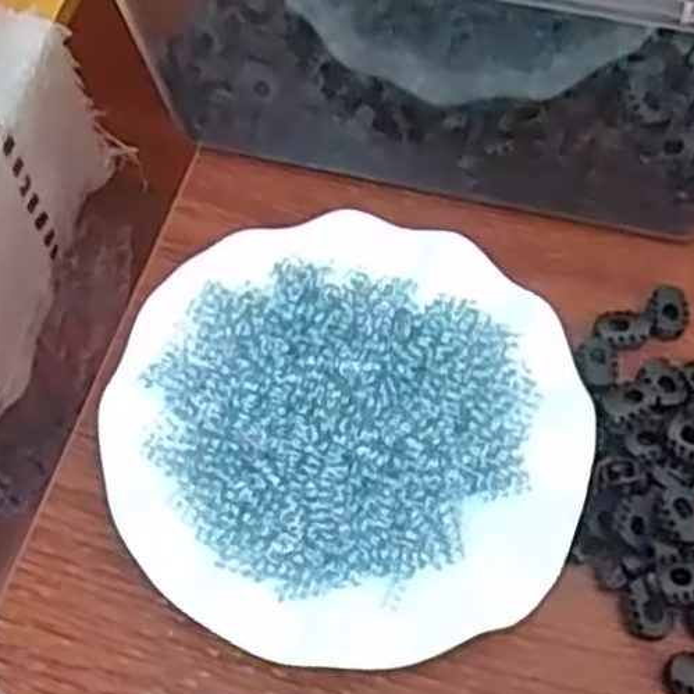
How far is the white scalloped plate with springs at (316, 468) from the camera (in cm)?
39.1
